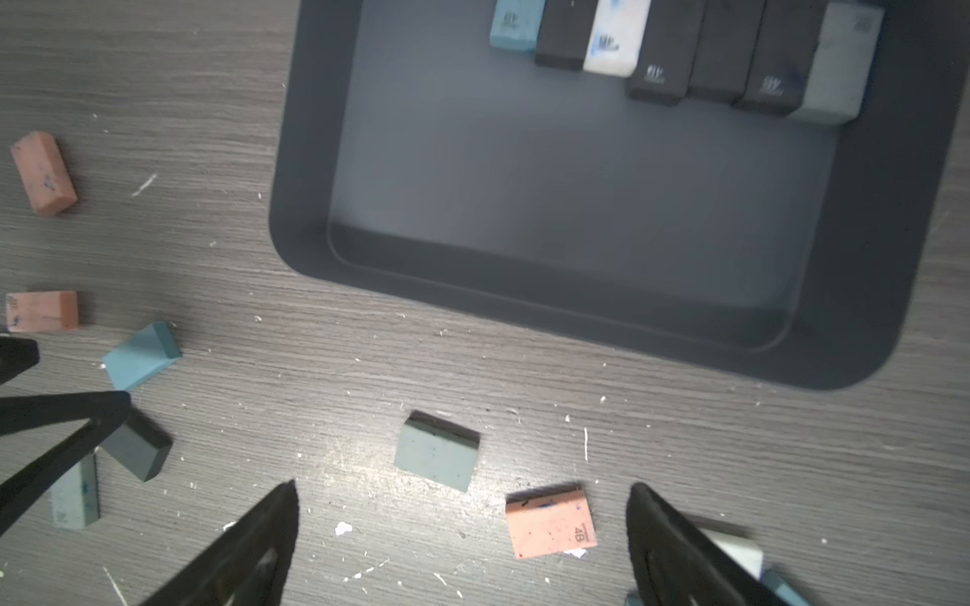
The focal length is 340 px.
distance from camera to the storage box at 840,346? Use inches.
about 5.8 in
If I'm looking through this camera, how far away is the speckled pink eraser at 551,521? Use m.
about 0.181 m
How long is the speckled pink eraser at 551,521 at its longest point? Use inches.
about 1.7 in
